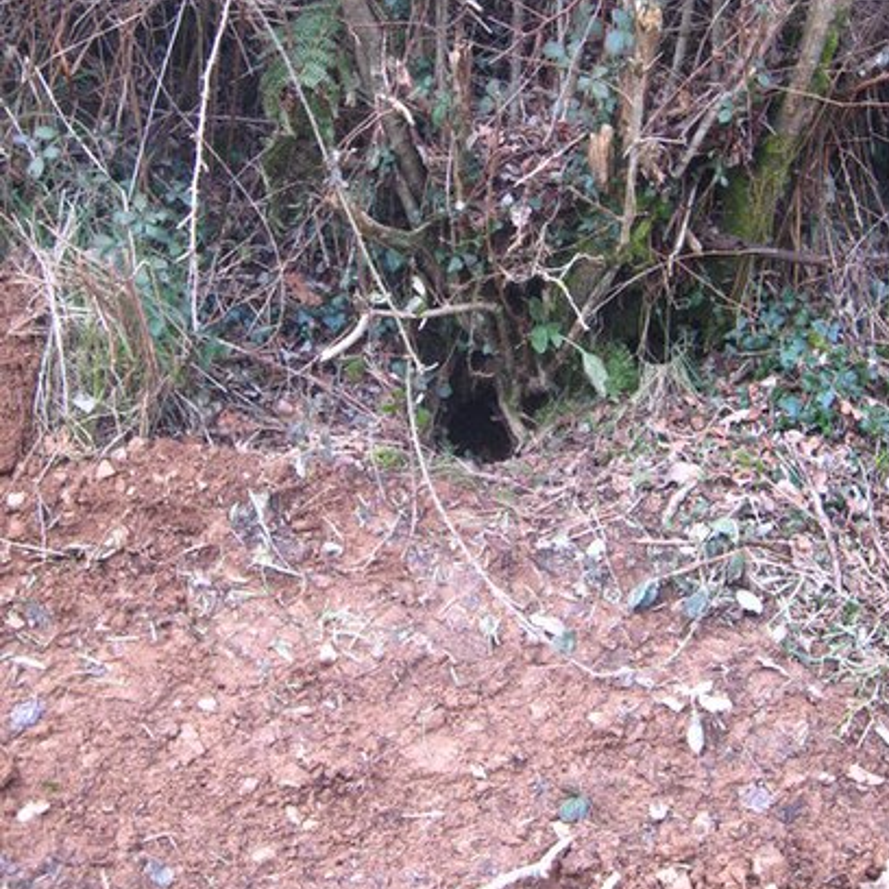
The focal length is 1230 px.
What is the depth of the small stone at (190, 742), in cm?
286.3
